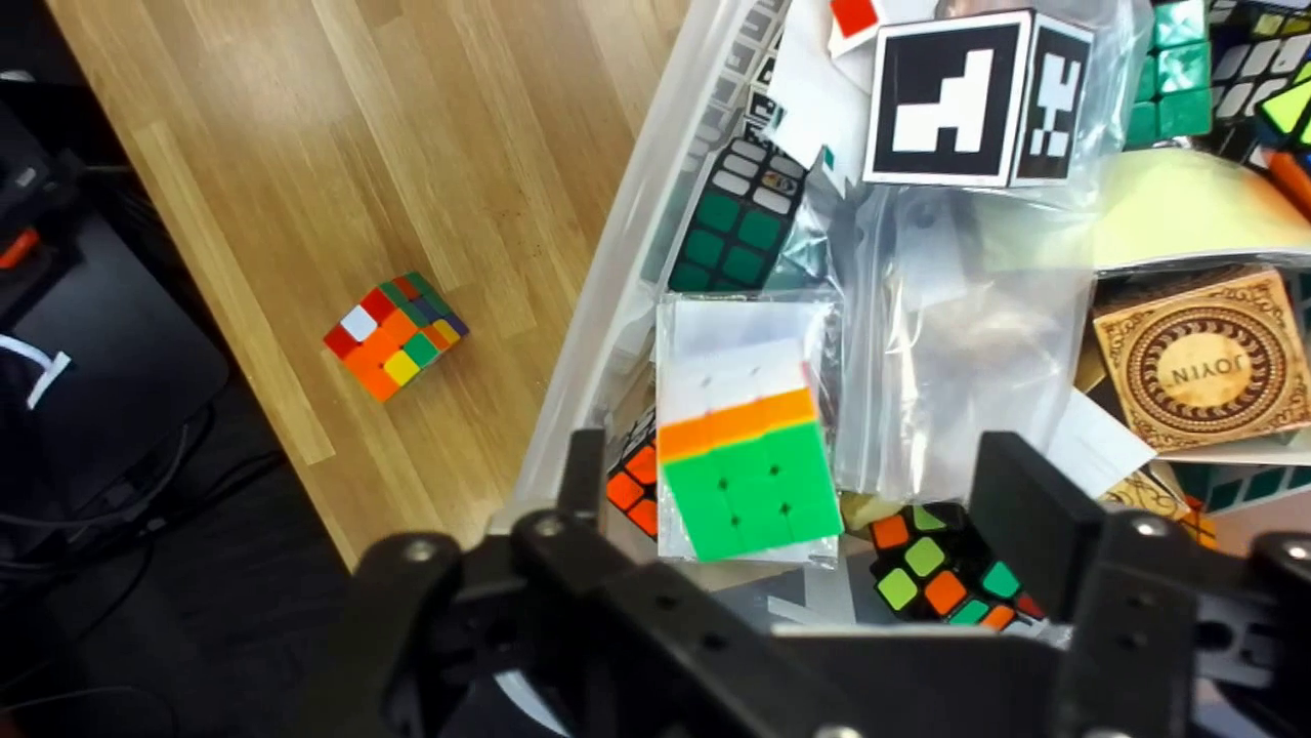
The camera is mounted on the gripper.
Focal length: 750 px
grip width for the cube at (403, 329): 72 mm
